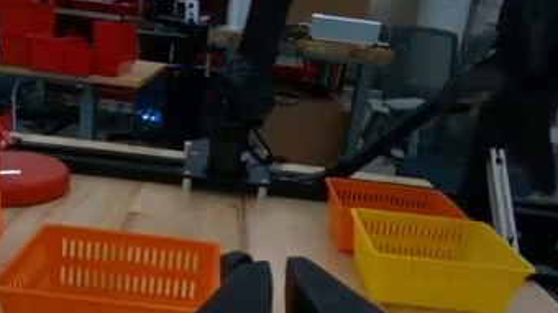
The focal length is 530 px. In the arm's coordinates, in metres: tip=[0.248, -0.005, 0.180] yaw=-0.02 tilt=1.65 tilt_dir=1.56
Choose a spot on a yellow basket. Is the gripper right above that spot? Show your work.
Yellow basket: pixel (439, 263)
Spot straight below the gripper: below the picture
Gap right in the picture: about 0.190 m
Gap up in the picture: about 0.351 m
Picture right, in the arm's axes = (cos(yaw), sin(yaw)) = (cos(-0.02), sin(-0.02)) = (1.000, -0.020)
Picture up, in the arm's axes = (-sin(yaw), cos(yaw)) = (0.020, 1.000)
Move = gap right * picture right + gap up * picture up = 0.190 * (1.000, -0.020) + 0.351 * (0.020, 1.000) = (0.197, 0.347) m
Goal = tip + move = (0.248, -0.005) + (0.197, 0.347) = (0.445, 0.342) m
Distance to move = sqrt(0.197^2 + 0.347^2) = 0.399 m
Lined up (within 0.02 m)? 0.399 >= 0.02, so no
